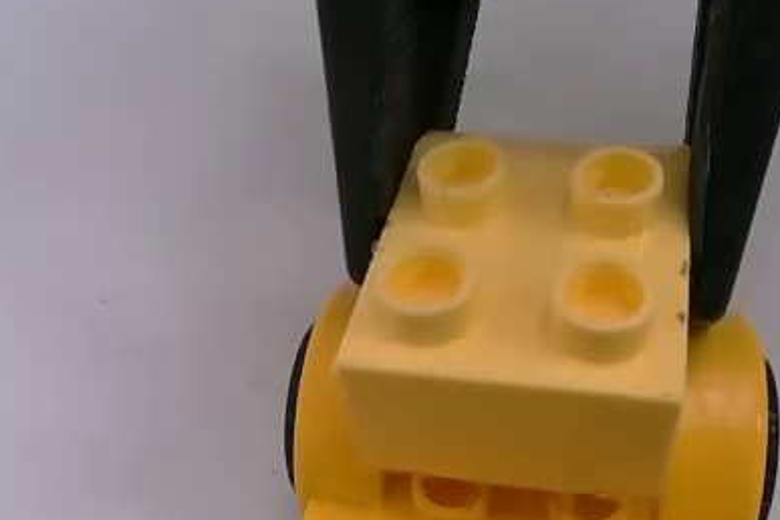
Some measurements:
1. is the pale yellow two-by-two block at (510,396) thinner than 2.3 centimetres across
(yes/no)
No.
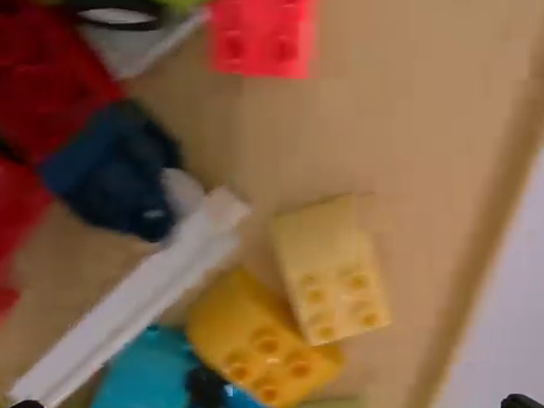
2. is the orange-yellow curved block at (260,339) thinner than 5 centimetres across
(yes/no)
Yes.
